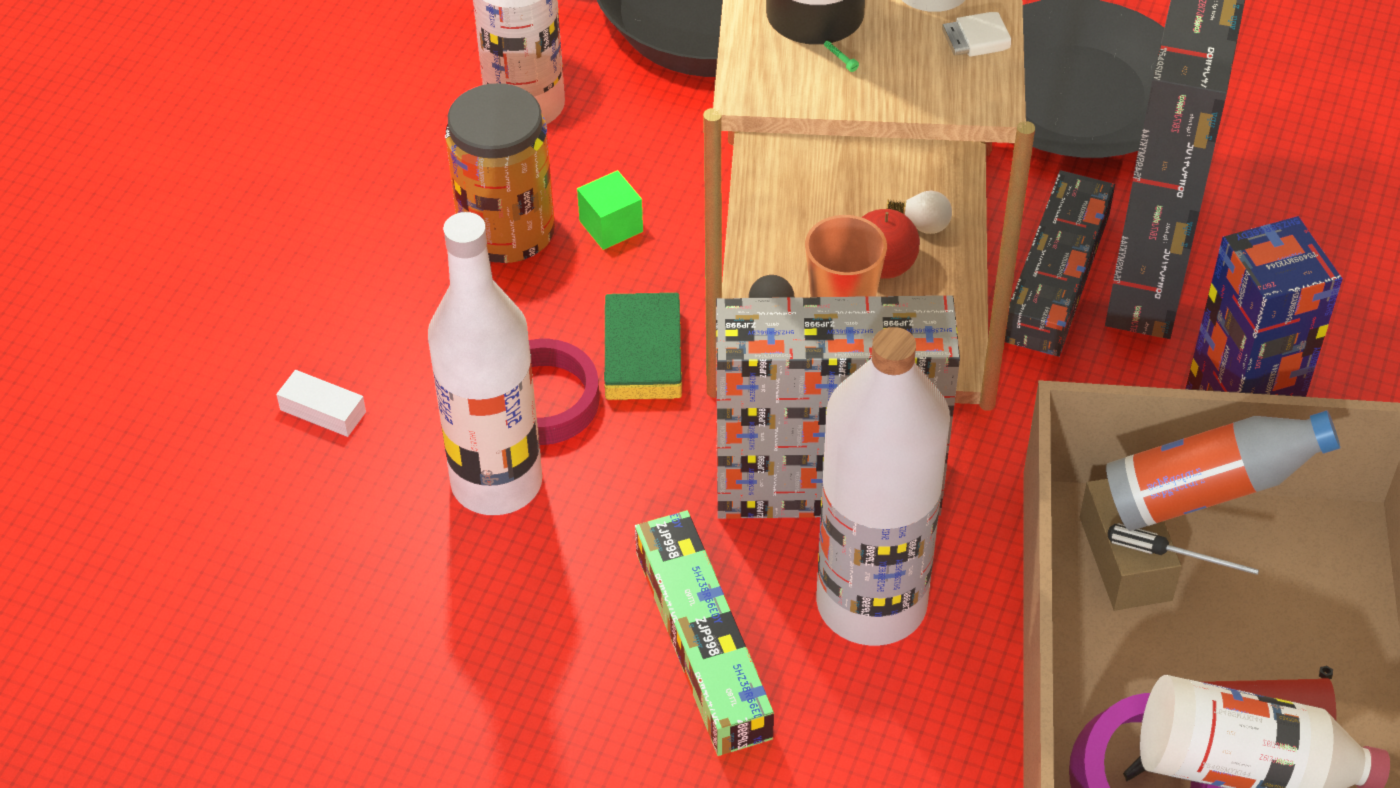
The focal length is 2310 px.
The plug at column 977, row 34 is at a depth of 1.75 m.
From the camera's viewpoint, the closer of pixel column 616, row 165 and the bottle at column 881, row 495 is the bottle at column 881, row 495.
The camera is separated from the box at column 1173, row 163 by 1.84 m.
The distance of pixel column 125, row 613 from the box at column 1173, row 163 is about 0.90 m.
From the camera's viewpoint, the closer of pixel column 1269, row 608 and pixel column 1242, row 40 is pixel column 1269, row 608.
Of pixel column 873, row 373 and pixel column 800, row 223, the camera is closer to pixel column 873, row 373.
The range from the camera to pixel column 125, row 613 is 1.83 m.
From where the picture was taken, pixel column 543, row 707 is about 1.77 m away.
